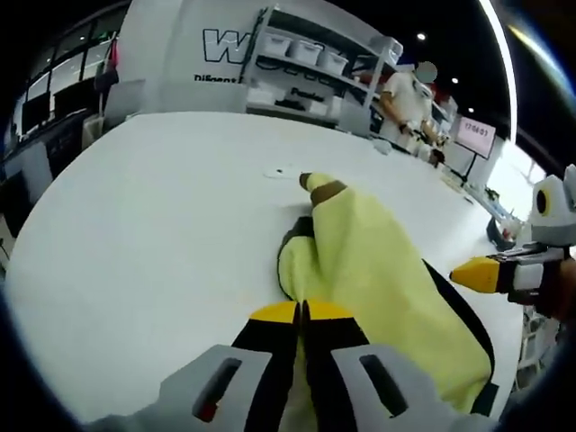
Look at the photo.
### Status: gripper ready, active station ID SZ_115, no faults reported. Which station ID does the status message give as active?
The active station ID is SZ_115.

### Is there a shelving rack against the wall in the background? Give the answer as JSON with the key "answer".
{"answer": "yes"}

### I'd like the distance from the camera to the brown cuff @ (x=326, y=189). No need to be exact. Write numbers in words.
Eighteen centimetres.

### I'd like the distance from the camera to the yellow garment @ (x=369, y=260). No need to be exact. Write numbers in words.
Thirteen centimetres.

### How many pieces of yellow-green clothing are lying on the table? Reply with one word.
One

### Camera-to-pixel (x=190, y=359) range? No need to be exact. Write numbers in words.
Eight centimetres.

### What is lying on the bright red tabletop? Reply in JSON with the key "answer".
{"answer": "The tabletop is white, not red; a yellow-green garment is lying on it."}

